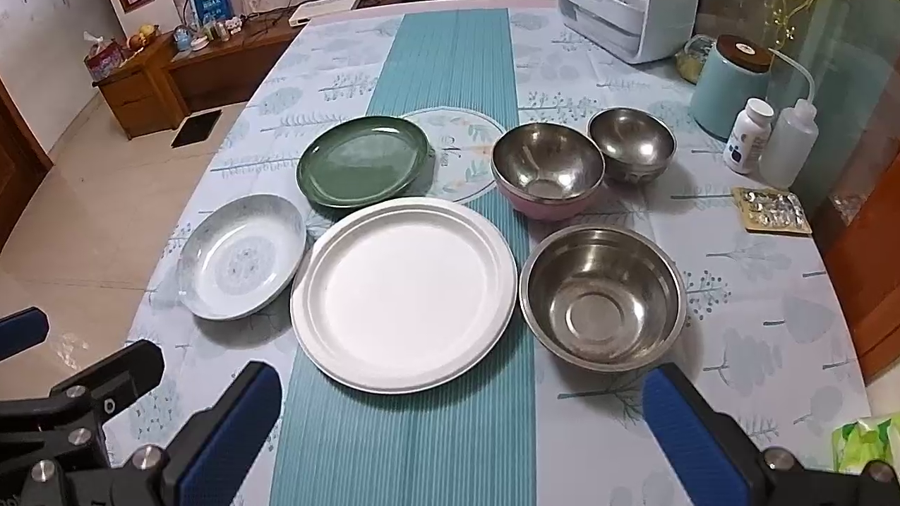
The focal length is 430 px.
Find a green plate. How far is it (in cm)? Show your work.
Position in the image: (368, 159)
Edge pixels: (298, 183), (427, 140)
Span in the image = sqrt((427 - 298)**2 + (183 - 140)**2) = 136 px
True span ~ 17.3 cm
Depth = focal length * true span / span in the image = 430 * 17.3 / 136 = 54.7 cm
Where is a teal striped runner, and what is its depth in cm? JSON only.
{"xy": [415, 490], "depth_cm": 30.7}
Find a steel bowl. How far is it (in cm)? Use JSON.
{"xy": [548, 169], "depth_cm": 47.1}
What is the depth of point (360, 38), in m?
0.802
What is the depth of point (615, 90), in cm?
62.4
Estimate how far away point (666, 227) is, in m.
0.453
